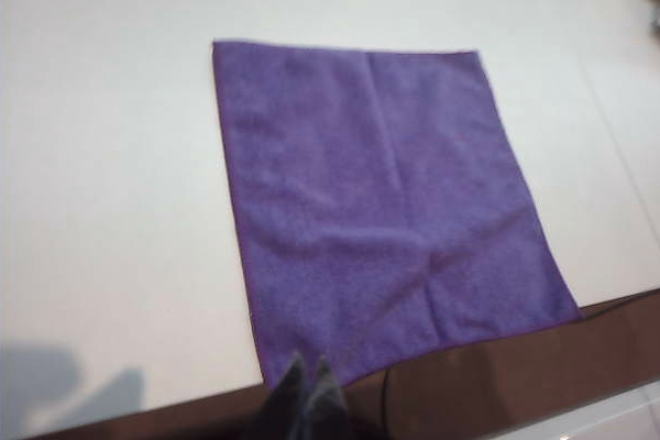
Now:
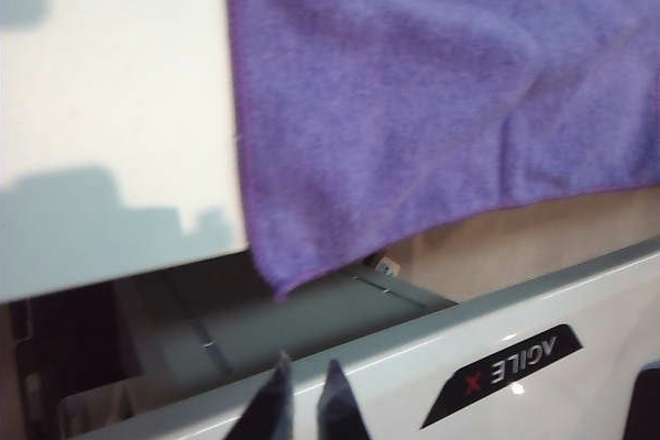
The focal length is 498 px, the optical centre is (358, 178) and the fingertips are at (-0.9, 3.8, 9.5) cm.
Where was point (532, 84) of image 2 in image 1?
[429, 260]
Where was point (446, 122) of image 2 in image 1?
[374, 289]
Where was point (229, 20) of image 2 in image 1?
[241, 257]
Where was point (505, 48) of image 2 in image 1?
[400, 243]
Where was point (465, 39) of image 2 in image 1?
[374, 242]
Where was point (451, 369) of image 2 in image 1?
out of view
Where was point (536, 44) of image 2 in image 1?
[422, 238]
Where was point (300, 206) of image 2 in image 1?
[291, 350]
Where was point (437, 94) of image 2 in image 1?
[366, 275]
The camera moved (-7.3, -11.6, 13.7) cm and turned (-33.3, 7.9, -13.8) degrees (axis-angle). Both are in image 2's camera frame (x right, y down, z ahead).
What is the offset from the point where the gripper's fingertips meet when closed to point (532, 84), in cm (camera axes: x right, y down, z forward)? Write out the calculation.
Match in image 1: (429, 260)
Lens distortion: small
Corrected for the turn = (429, 260) rotated by (33.3, -7.9, 13.8) degrees = (375, -32)
Shift in x = 375 - 532 = -157 px
Pixels from centre = 375 - 358 = 17 px
Depth = (focal length · move right - pixels from centre · move ahead) / shift = (498 · (-7.3) - 17 · 13.7) / (-157) = (-3635.4 - 232.9) / (-157) = -3868.3 / (-157) = 24.6 cm
Right of the camera = (x - centre x) · depth / focal length = (532 - 358) · 24.6 / 498 = 8.6 cm
Down from the camera = (y - centre y) · depth / focal length = (84 - 178) · 24.6 / 498 = -4.6 cm
Offset = (right, down, depth) - fingertips = (8.6, -4.6, 24.6) - (-0.9, 3.8, 9.5) = (9.5, -8.4, 15.1) cm
Between the fingers? no
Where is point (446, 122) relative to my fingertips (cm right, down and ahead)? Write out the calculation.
Match in image 1: (374, 289)
Lens distortion: small
Corrected for the turn = (374, 289) rotated by (33.3, -7.9, 13.8) degrees = (312, -17)
Shift in y = -17 - 122 = -139 px
Pixels from centre = -17 - 178 = -195 px
Depth = (focal length · move down - pixels from centre · move ahead) / shift = (498 · (-11.6) - (-195) · 13.7) / (-139) = (-5776.8 - (-2671.5)) / (-139) = -3105.3 / (-139) = 22.3 cm
Right of the camera = (x - centre x) · depth / focal length = (446 - 358) · 22.3 / 498 = 3.9 cm
Down from the camera = (y - centre y) · depth / focal length = (122 - 178) · 22.3 / 498 = -2.5 cm
Offset = (right, down, depth) - fingertips = (3.9, -2.5, 22.3) - (-0.9, 3.8, 9.5) = (4.8, -6.3, 12.8) cm
Between the fingers? no
